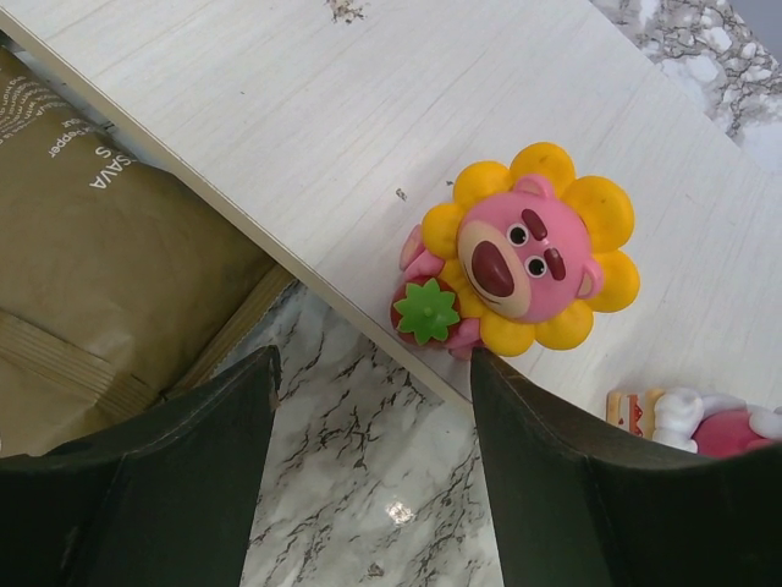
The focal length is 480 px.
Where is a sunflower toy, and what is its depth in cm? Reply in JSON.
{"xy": [511, 265], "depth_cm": 12.1}
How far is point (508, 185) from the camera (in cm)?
13.4
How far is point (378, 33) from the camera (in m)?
0.184
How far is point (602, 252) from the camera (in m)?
0.127
